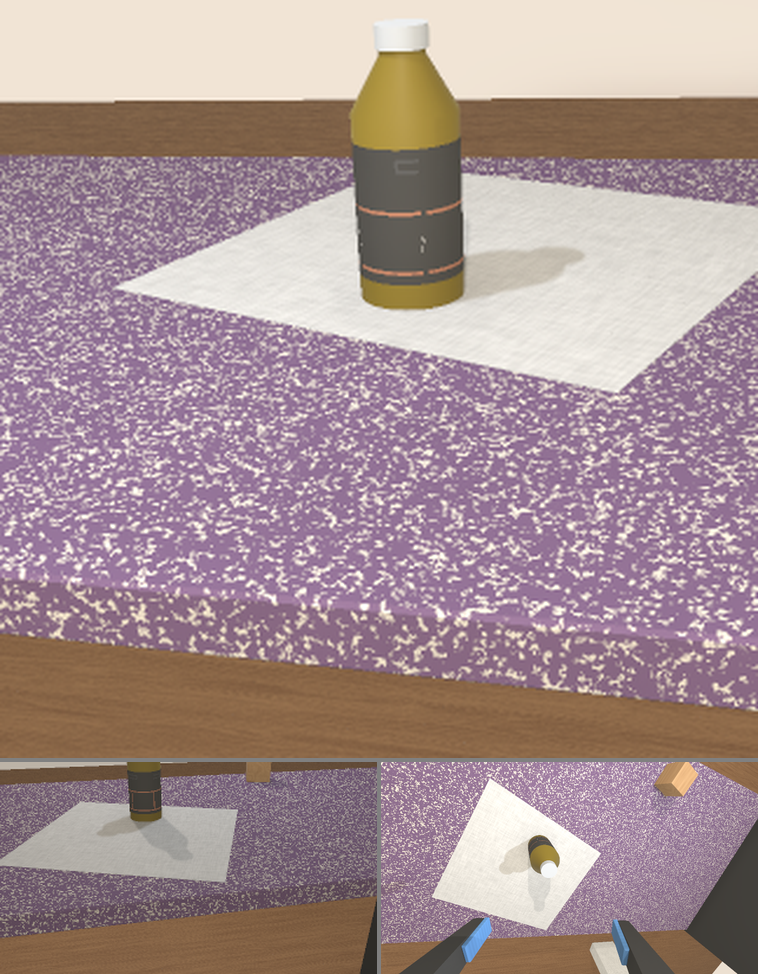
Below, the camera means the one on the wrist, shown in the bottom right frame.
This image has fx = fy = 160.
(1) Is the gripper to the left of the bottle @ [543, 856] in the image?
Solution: No
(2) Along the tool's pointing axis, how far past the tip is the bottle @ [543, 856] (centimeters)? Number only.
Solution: 22.2
